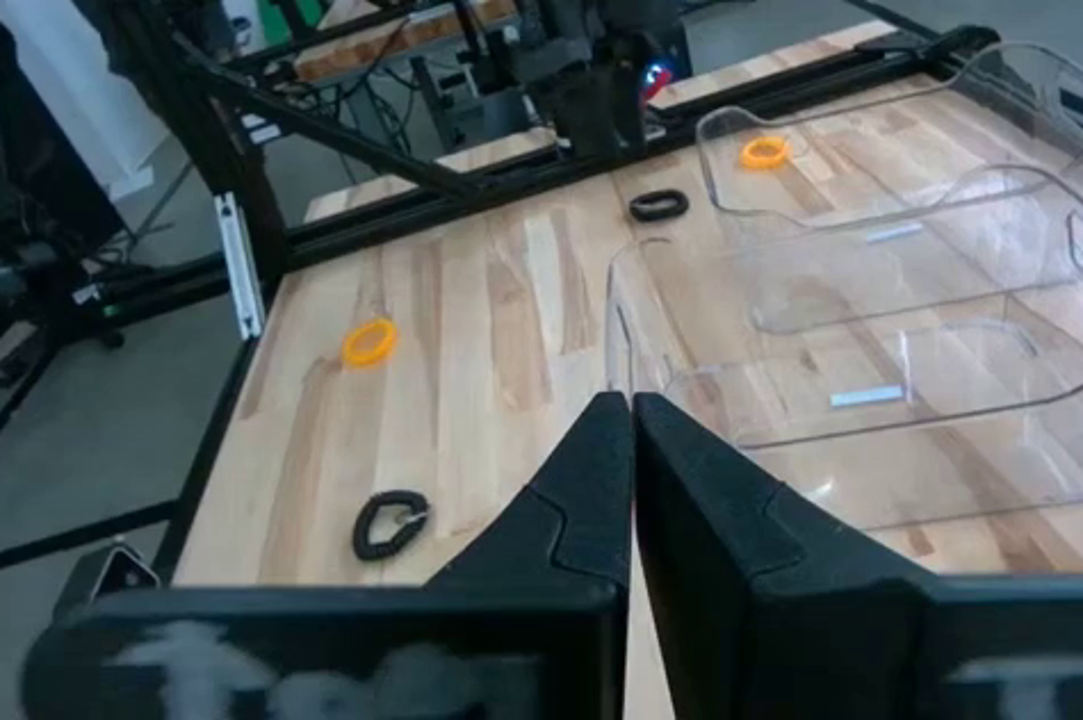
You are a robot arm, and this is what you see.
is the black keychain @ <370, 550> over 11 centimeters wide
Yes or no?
no

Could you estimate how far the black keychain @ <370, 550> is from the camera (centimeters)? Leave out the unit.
46

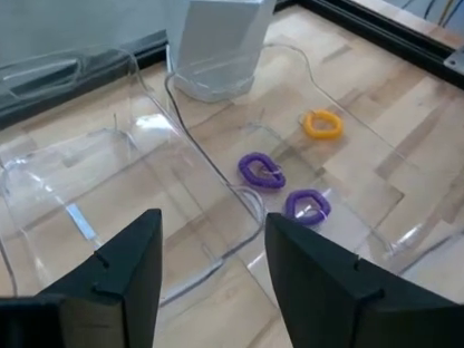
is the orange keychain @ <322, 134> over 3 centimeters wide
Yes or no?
yes

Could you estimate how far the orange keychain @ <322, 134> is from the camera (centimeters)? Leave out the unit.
46

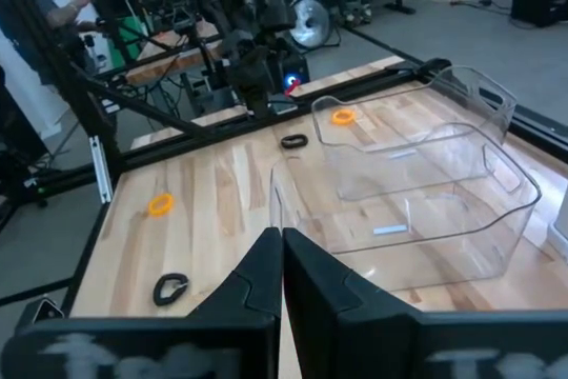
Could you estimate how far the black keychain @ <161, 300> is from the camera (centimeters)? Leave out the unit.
46

